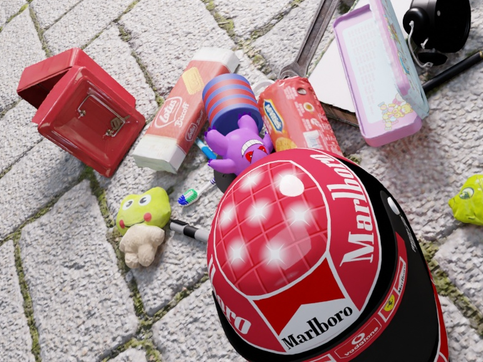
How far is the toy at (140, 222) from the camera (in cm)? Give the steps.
Opposite edges: (148, 190), (148, 266)
Physical span ≈ 10.8 cm
Apparent span = 266 − 190 = 76 px
Focal length ≈ 570 px
Depth = focal length × physical span / apparent span = 570 × 10.8 / 76 = 81.0 cm
